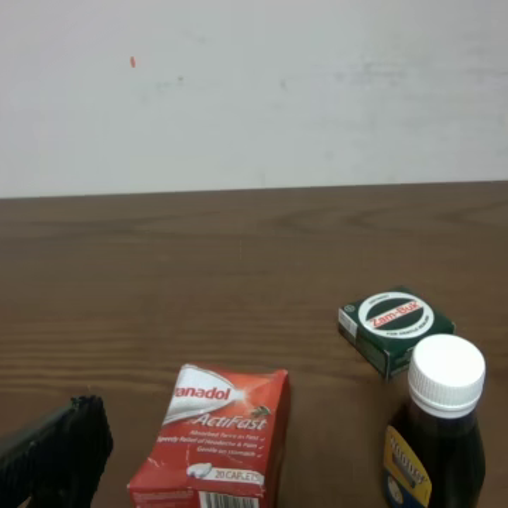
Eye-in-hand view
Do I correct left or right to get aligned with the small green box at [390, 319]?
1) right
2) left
1
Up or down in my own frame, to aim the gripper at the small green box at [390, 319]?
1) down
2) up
1
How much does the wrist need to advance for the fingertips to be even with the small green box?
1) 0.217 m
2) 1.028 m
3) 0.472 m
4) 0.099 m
1
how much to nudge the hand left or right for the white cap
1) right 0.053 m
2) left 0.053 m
1
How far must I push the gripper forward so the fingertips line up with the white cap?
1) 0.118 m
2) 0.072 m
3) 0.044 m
2
